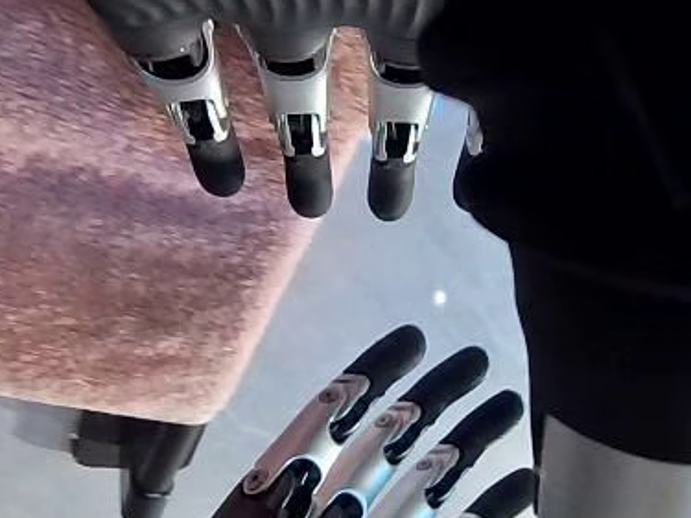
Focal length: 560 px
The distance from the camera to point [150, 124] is 6 inches.
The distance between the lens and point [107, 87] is 6 inches.
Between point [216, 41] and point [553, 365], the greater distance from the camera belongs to point [216, 41].
